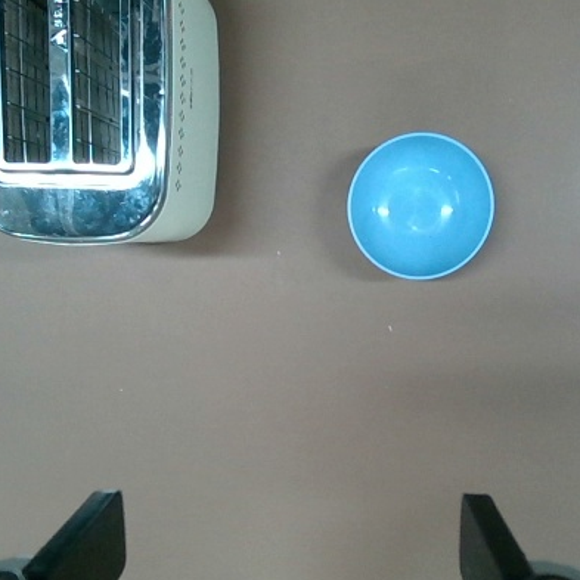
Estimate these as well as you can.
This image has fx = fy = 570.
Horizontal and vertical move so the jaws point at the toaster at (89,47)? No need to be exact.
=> 17 cm left / 24 cm up.
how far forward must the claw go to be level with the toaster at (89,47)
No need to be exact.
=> 29 cm.
